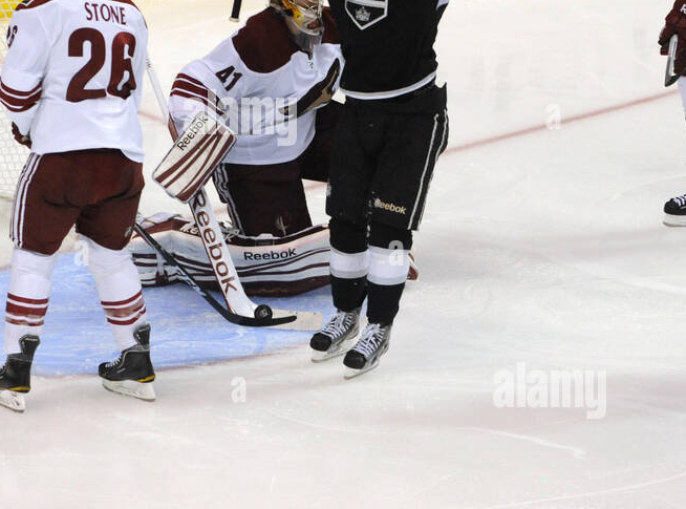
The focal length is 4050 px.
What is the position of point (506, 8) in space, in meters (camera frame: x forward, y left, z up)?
(19.15, -0.77, 1.16)

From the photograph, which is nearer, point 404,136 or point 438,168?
point 404,136

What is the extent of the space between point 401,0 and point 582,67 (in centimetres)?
664

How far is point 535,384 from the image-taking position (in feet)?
35.7

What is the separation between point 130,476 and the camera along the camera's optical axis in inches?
379

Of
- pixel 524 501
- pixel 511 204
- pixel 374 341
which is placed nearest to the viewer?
pixel 524 501

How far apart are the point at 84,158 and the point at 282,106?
2.12m

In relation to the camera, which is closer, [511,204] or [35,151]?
[35,151]

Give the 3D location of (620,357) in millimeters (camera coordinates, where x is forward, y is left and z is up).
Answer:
(11321, -774, -286)

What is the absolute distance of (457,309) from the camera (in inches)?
477

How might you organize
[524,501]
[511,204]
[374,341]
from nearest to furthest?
[524,501] → [374,341] → [511,204]

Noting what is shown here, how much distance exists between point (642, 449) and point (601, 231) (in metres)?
3.52

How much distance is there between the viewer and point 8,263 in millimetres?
12981

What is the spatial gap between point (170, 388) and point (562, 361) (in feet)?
3.73

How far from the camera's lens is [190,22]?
18314 millimetres

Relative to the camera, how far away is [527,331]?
38.5ft

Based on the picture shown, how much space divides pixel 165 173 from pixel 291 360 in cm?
64

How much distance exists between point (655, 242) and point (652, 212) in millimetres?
588

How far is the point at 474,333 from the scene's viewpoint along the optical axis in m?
11.7

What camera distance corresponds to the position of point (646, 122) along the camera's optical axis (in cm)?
1588

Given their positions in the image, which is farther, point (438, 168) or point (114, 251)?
point (438, 168)

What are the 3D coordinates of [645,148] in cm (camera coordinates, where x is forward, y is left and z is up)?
(1530, -114, 40)

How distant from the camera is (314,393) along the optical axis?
1077cm
